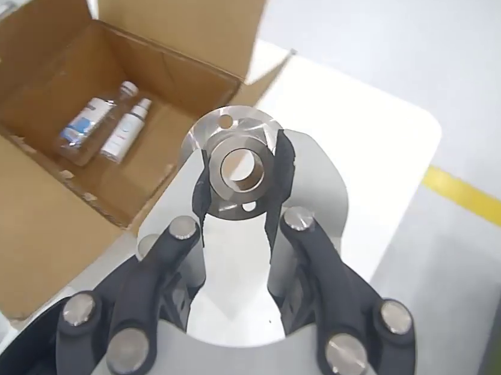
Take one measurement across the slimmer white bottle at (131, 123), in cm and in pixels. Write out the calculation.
Physical size ≈ 13.7 cm
Opposite edges: (108, 158), (148, 99)
Apparent size = √((148 - 108)² + (158 - 99)²) = 71 px
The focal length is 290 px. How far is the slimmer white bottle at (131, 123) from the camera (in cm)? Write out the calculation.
Depth = focal length · physical size / apparent size = 290 · 13.7 / 71 = 56.0 cm
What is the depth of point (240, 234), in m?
0.461
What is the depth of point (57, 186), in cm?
33.5
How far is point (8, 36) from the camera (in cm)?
36.0
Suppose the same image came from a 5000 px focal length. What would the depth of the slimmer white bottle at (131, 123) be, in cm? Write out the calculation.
Depth = focal length · physical size / apparent size = 5000 · 13.7 / 71 = 964.8 cm
